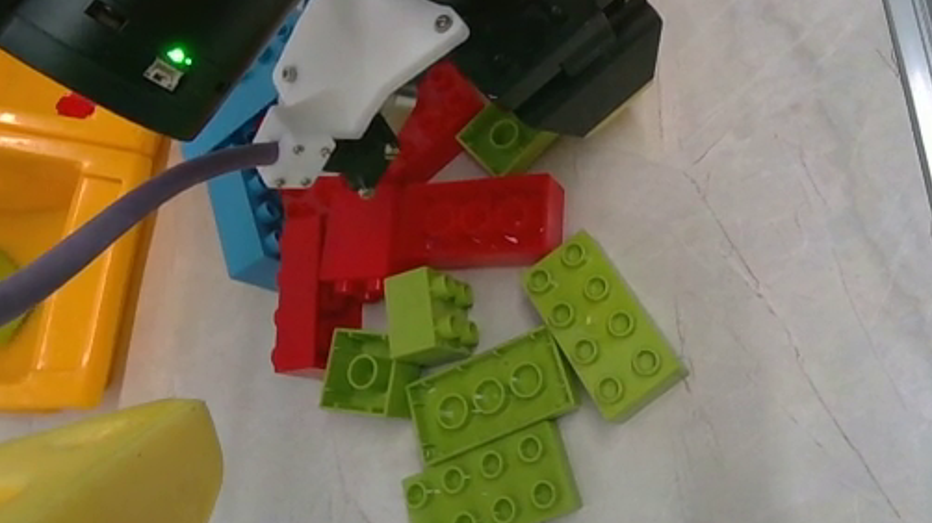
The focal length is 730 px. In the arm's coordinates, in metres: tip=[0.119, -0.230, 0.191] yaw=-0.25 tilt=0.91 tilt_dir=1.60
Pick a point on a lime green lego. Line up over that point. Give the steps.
Lime green lego: at (626, 364)
Going straight down, the gripper lands at: (758, 463)
Error right in the picture ≈ -0.038 m
Error up in the picture ≈ 0.033 m
Picture right, in the arm's axes = (cos(yaw), sin(yaw)) = (cos(-0.25), sin(-0.25)) = (0.969, -0.247)
Picture up, in the arm's axes = (-sin(yaw), cos(yaw)) = (0.247, 0.969)
Move = error right × picture right + error up × picture up = -0.038 × (0.969, -0.247) + 0.033 × (0.247, 0.969) = (-0.029, 0.041) m
Target = tip + move = (0.119, -0.230) + (-0.029, 0.041) = (0.090, -0.189) m
Length of the move = √((-0.029)² + 0.041²) = 0.050 m
Lined up before the move (within 0.02 m)? 0.050 ≥ 0.02, so no
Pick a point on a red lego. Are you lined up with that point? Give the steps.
Red lego: at (498, 221)
Going straight down, the gripper lands at: (758, 463)
Error right in the picture ≈ -0.088 m
Error up in the picture ≈ 0.090 m
Picture right, in the arm's axes = (cos(yaw), sin(yaw)) = (cos(-0.25), sin(-0.25)) = (0.969, -0.247)
Picture up, in the arm's axes = (-sin(yaw), cos(yaw)) = (0.247, 0.969)
Move = error right × picture right + error up × picture up = -0.088 × (0.969, -0.247) + 0.090 × (0.247, 0.969) = (-0.063, 0.109) m
Target = tip + move = (0.119, -0.230) + (-0.063, 0.109) = (0.056, -0.121) m
Length of the move = √((-0.063)² + 0.109²) = 0.126 m
Lined up (within 0.02 m)? 0.126 ≥ 0.02, so no
